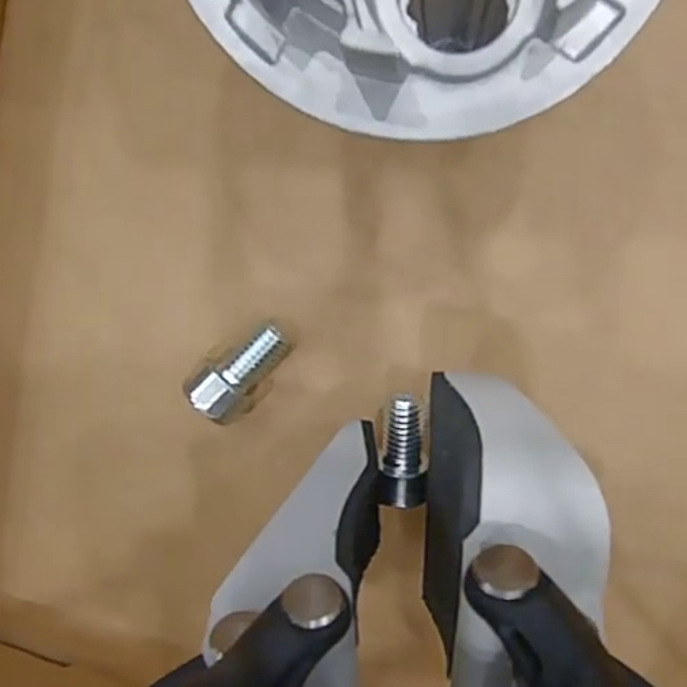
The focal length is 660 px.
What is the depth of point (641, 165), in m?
0.13
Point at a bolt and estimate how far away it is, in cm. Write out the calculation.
Position in the image: (401, 461)
Edge pixels: (401, 393), (401, 509)
Size in the image = 509 − 393 = 116 px
Real size ≈ 2.1 cm
Distance from the camera = focal length × real size / size in the image = 660 × 2.1 / 116 = 11.9 cm
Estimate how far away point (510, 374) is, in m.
0.14
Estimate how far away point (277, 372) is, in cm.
14.5
